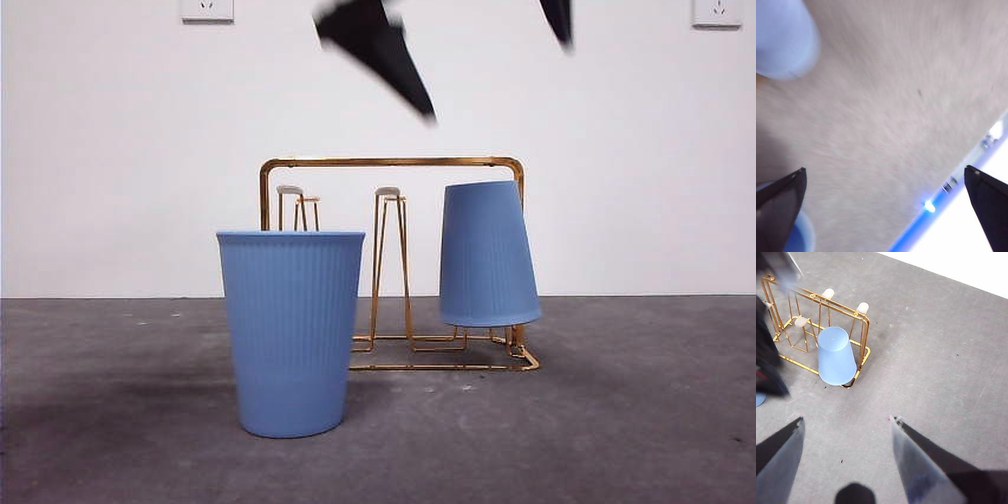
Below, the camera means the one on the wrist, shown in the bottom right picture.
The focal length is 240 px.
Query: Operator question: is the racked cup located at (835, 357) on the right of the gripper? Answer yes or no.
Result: no
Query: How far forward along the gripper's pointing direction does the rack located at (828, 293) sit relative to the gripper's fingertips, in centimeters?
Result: roughly 41.1 cm
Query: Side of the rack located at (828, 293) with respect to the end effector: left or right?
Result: left
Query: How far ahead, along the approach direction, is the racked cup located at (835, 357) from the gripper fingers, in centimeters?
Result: roughly 28.7 cm
